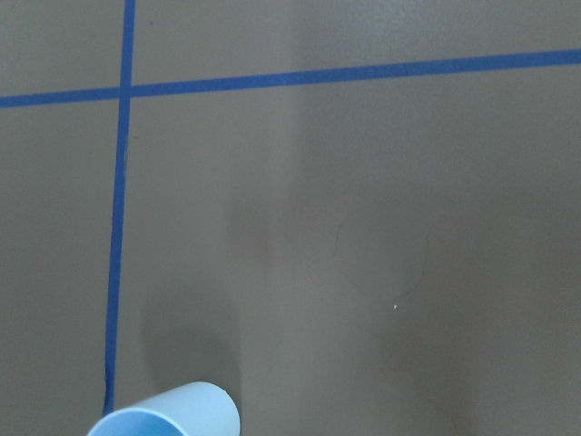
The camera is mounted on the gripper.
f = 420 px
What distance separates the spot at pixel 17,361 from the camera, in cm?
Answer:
35.1 centimetres
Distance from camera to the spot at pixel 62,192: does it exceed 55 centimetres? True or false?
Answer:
False
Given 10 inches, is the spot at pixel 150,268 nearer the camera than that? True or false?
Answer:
False
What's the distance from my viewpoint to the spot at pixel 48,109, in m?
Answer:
0.366 metres
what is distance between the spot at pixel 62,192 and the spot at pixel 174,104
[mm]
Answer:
124 millimetres
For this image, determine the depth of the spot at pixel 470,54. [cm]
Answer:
29.3 centimetres
